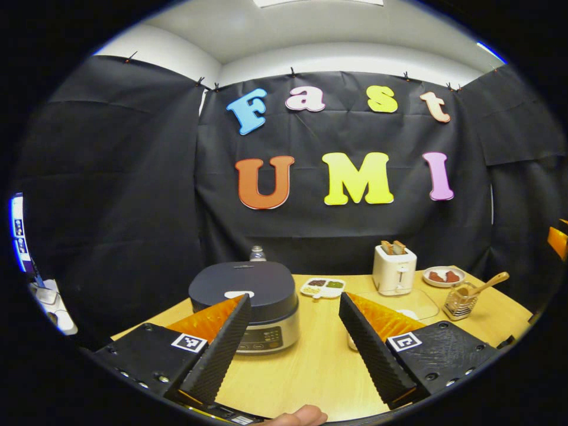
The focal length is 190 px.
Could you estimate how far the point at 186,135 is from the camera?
0.930 m

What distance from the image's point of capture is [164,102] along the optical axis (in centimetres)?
73.7

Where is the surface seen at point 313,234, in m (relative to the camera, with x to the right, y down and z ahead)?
(0.139, 0.115, 0.870)

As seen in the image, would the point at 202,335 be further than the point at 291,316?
No

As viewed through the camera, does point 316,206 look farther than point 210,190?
No

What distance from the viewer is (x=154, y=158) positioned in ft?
2.519

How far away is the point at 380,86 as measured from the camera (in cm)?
76.4

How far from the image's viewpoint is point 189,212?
0.965 meters

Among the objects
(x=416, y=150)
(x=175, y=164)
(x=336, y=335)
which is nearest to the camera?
(x=336, y=335)

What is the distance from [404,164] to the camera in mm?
748

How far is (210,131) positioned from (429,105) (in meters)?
1.336

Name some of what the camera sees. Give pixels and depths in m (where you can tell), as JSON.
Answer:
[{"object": "wooden table", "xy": [313, 367]}, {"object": "holder", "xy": [461, 302]}, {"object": "white button", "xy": [239, 293]}, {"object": "toaster", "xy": [393, 269], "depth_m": 0.469}, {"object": "bottle", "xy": [258, 253]}, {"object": "small compartment tray", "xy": [324, 288], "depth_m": 0.632}]

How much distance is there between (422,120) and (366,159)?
456 millimetres

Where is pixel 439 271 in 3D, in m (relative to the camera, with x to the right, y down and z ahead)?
(0.656, 0.286, 0.565)

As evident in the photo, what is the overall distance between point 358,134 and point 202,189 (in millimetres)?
906

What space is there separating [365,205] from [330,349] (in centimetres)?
69.6

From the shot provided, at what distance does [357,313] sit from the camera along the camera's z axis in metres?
0.100

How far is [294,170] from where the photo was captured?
91.2cm
